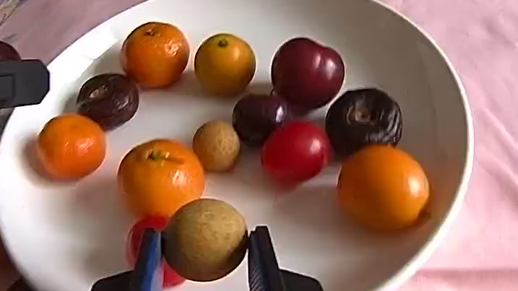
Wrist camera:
- Is the red fruit seen at (296,151) narrow enough to fit in a gripper that opens to 1.6 cm? True or false?
- false
- I need the white plate seen at (63,232) at the red fruit seen at (296,151). Do I move it left or right in the picture?
- right
- Take the red fruit seen at (296,151) as the reference point: in the frame, is the white plate seen at (63,232) up or down from it?
- down
- I'm trying to figure out the layout here. Is the red fruit seen at (296,151) on the left or the right of the dark brown wrinkled fruit seen at (108,99) in the photo?
- right
- With respect to the white plate seen at (63,232), does the dark brown wrinkled fruit seen at (108,99) appear down or up in the frame?
- up
